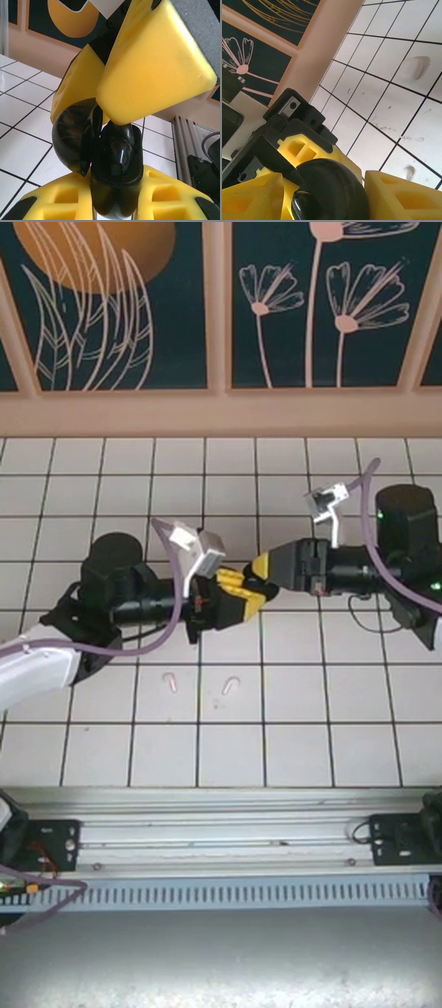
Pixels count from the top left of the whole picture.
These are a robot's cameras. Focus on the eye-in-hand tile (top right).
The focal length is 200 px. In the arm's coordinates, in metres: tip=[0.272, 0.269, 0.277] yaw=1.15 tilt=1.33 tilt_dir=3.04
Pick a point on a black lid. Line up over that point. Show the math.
Black lid: pixel (334, 187)
Spot straight below the gripper: (323, 182)
Gap right in the picture ~ 0.012 m
Gap up in the picture ~ -0.007 m
Picture right, in the arm's axes = (cos(yaw), sin(yaw)) = (cos(1.15), sin(1.15)) = (0.408, 0.913)
Picture up, in the arm's axes = (-sin(yaw), cos(yaw)) = (-0.913, 0.408)
Move = gap right * picture right + gap up * picture up = 0.012 * (0.408, 0.913) + (-0.007) * (-0.913, 0.408) = (0.011, 0.008) m
Goal = tip + move = (0.272, 0.269) + (0.011, 0.008) = (0.283, 0.277) m
Distance to move = sqrt(0.011**2 + 0.008**2) = 0.014 m
Lined up before moving (within 0.02 m)? 0.014 < 0.02, so yes
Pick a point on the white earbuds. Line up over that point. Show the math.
White earbuds: pixel (408, 171)
Spot straight below the gripper: (323, 182)
Gap right in the picture ~ -0.100 m (measured in the arm's xy plane; from this camera angle, the point appears right of the landing spot)
Gap up in the picture ~ 0.104 m
Picture right, in the arm's axes = (cos(yaw), sin(yaw)) = (cos(1.15), sin(1.15)) = (0.408, 0.913)
Picture up, in the arm's axes = (-sin(yaw), cos(yaw)) = (-0.913, 0.408)
Move = gap right * picture right + gap up * picture up = -0.100 * (0.408, 0.913) + 0.104 * (-0.913, 0.408) = (-0.136, -0.049) m
Goal = tip + move = (0.272, 0.269) + (-0.136, -0.049) = (0.136, 0.220) m
Distance to move = sqrt((-0.136)**2 + (-0.049)**2) = 0.145 m
Lined up before moving (within 0.02 m)? 0.145 >= 0.02, so no
